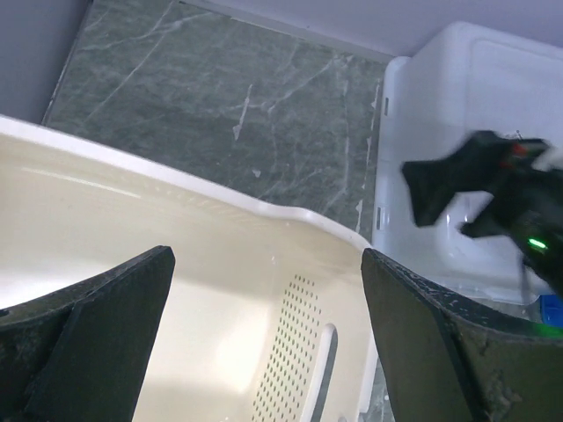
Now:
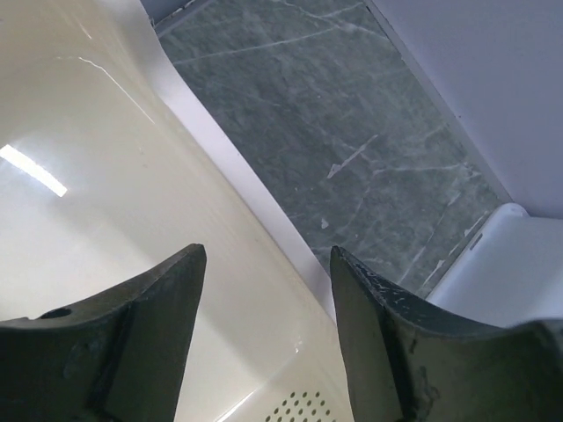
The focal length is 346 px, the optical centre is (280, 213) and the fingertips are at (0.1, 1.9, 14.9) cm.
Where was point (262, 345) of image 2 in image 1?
[246, 275]
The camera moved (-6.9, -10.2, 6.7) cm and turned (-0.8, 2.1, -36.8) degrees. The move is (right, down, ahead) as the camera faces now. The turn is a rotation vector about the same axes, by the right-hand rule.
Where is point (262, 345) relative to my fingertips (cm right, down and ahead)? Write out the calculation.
In image 1: (246, 275)
Lens distortion: small
Without the rotation = (246, 275) rotated by (0.8, -2.1, 36.8) degrees = (205, 234)
Shift in y = 234 − 345 = -111 px
Pixels from centre = 234 − 213 = 21 px
Depth = (focal length × move down − pixels from centre × move ahead) ÷ shift = (346 × (-10.2) − 21 × 6.7) ÷ (-111) = (-3529.2 − 140.7) ÷ (-111) = -3669.9 ÷ (-111) = 33.1 cm
Right of the camera = (x − centre x) × depth ÷ focal length = (262 − 280) × 33.1 ÷ 346 = -1.7 cm
Down from the camera = (y − centre y) × depth ÷ focal length = (345 − 213) × 33.1 ÷ 346 = 12.6 cm
Offset = (right, down, depth) − fingertips = (-1.7, 12.6, 33.1) − (0.1, 1.9, 14.9) = (-1.8, 10.7, 18.2) cm
Is that point where the fingertips would close? no
